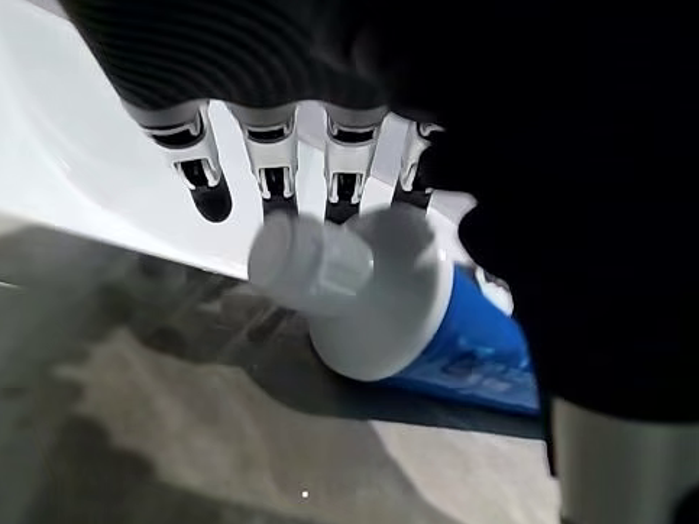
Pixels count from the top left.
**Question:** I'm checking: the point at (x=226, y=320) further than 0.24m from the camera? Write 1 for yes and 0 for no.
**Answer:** 0

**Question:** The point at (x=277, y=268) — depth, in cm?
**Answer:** About 13.1cm.

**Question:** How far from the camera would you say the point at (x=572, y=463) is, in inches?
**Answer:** About 2.8in.

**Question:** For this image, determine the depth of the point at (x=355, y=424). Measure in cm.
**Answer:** About 14.5cm.

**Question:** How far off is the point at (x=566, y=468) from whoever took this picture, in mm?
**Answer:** About 73mm.

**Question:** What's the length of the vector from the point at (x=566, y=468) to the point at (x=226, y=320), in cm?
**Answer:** About 10.4cm.

